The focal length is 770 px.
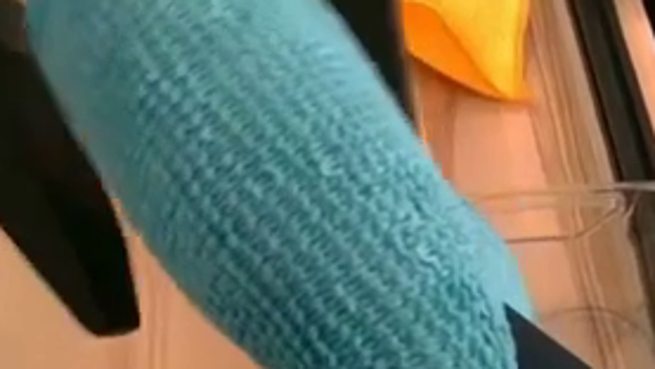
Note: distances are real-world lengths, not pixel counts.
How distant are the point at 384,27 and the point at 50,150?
0.057m

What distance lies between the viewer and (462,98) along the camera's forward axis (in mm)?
419

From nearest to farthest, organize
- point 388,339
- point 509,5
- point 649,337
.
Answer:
1. point 388,339
2. point 649,337
3. point 509,5

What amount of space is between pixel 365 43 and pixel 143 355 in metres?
0.272

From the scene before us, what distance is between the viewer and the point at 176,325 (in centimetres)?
37.0

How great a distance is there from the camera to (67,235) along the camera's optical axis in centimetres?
11.8

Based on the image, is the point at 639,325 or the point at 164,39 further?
the point at 639,325

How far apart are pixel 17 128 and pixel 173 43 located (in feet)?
0.149

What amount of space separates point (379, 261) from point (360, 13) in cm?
6.6

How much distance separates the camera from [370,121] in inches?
3.19

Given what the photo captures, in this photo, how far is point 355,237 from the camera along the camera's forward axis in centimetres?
7.5

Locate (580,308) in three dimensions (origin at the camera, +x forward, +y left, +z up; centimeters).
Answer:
(36.3, -12.3, -6.0)

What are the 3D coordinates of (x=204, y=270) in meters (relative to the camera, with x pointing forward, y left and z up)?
(0.080, 0.012, -0.009)

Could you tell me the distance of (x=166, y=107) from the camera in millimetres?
81

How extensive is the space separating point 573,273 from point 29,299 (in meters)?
0.266

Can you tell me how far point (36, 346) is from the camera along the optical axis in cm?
36.7

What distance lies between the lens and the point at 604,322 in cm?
35.9

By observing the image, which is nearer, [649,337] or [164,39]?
[164,39]

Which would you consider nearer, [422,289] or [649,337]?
[422,289]

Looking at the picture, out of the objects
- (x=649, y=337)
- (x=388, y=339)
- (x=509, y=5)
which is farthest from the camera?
(x=509, y=5)

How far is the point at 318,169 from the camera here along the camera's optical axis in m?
0.077

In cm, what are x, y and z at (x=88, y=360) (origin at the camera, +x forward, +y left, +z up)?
(36.3, 11.1, -8.2)
